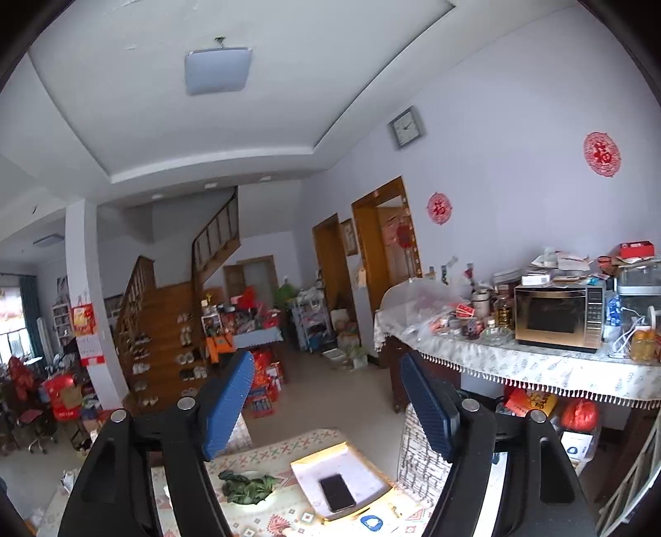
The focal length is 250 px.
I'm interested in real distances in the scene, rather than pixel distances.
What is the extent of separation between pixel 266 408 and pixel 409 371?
276.1cm

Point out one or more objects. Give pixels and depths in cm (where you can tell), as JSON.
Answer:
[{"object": "phone", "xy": [337, 491], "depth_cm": 58.7}, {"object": "yellow tray", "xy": [342, 466], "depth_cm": 71.7}, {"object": "tablecloth", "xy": [288, 450], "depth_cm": 86.0}, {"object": "microwave", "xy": [557, 316]}]

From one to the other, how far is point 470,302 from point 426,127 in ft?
4.794

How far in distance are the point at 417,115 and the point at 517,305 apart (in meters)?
1.757

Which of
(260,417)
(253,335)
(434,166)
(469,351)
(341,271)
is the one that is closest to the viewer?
(469,351)

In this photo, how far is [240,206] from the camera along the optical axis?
14.086ft

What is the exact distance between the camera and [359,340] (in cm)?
361.4

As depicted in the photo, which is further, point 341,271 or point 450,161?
point 341,271

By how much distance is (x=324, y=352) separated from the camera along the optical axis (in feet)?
12.654

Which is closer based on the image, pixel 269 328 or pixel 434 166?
pixel 434 166

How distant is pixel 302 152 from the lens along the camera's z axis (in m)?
2.725

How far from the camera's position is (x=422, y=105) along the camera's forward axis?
1.653 m

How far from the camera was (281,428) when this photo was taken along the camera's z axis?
2149 mm

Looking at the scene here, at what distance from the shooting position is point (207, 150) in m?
2.194

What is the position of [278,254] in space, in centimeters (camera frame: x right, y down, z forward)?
(-99.9, -64.9, 523.1)

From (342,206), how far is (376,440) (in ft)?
9.142

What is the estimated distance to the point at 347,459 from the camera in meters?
0.749

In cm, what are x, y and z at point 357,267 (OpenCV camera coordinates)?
(39.8, -23.5, 326.3)
